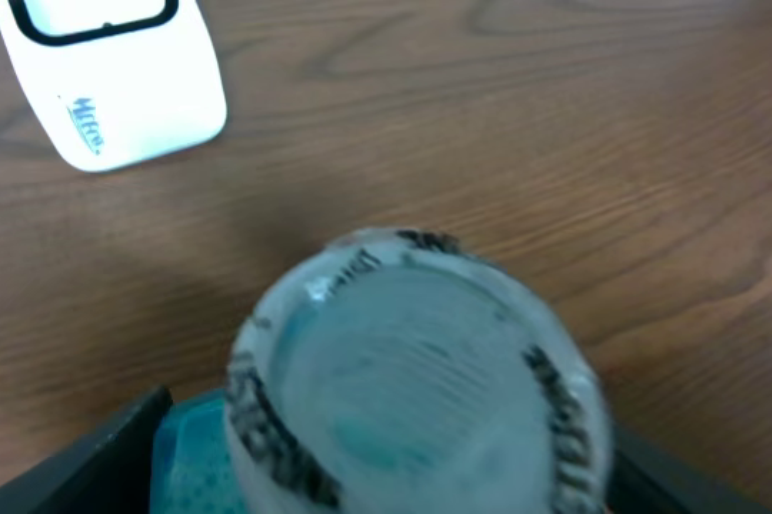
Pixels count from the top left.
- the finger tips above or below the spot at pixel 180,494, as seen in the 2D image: above
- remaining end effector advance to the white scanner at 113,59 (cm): 15.6
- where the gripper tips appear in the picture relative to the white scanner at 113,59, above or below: below
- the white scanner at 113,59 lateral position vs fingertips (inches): 4.2 left
